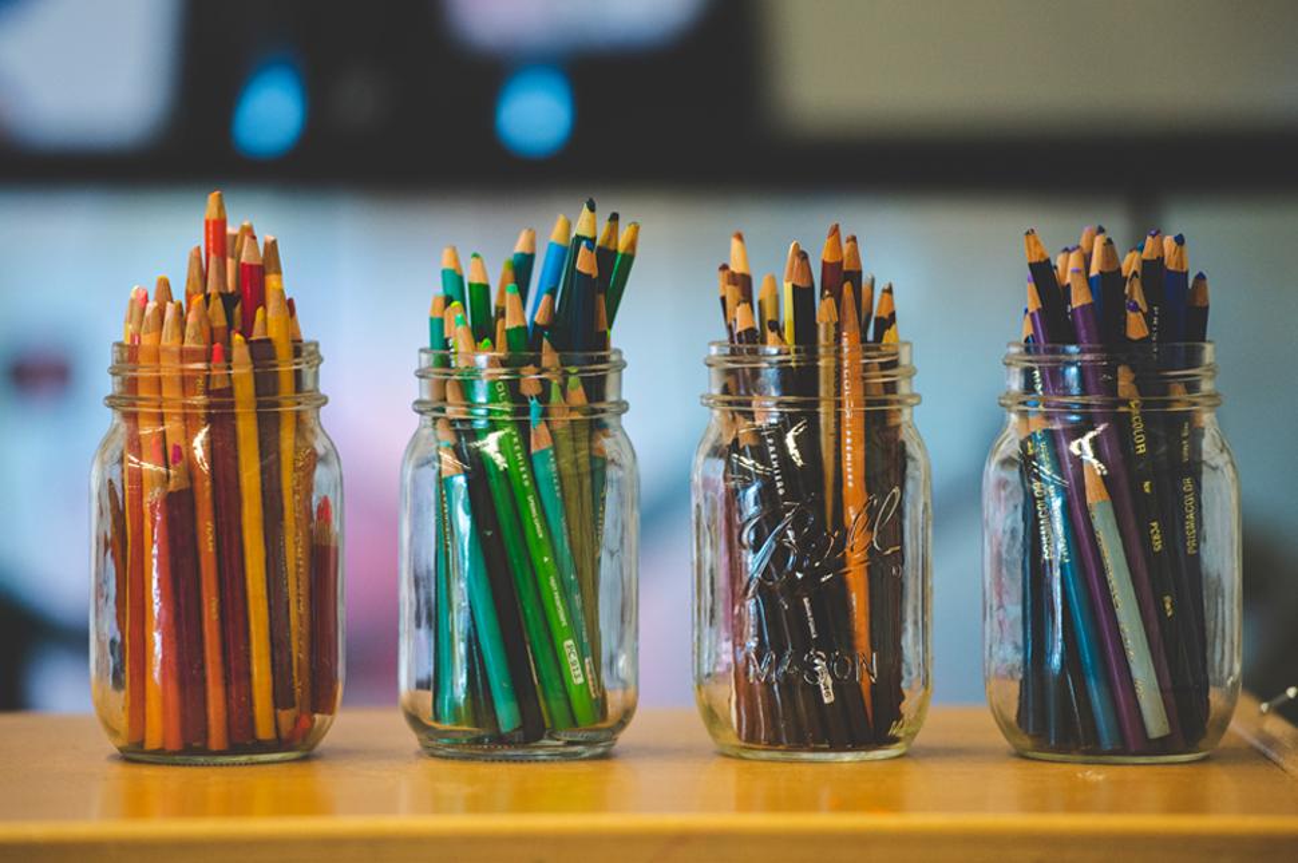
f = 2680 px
Prompt: Where along the depth axis is the purple colored pencil at 1092,551, counting from the camera (centimetres)? No need to be exact.
Response: It's roughly 81 centimeters from the lens.

Prompt: Is the separation between the green colored pencil at 515,546 and the camera under 100 centimeters?
Response: Yes

Prompt: Let me know the depth of the brown colored pencil at 134,531. (Unit: centimetres) No need to be exact.
Response: The depth is 82 centimeters.

Prompt: Tell me the distance between the spot at 217,394 and the wooden pencil at 150,519. (Unit: centimetres) No need to be exact.
Response: ~4 centimeters

Prompt: Is the spot at 762,456 at less than 50 centimeters from the camera?
Response: No

Prompt: From the camera, how far is the wooden pencil at 150,519 (centimetres)? No need to be exact.
Response: The camera is 82 centimeters from the wooden pencil at 150,519.

Prompt: What's the distance to the orange colored pencil at 205,515 from the camera position (centimetres)? No need to be exact.
Response: Estimated at 82 centimeters.

Prompt: Is it more than 40 centimeters from the camera to the spot at 217,394?
Response: Yes

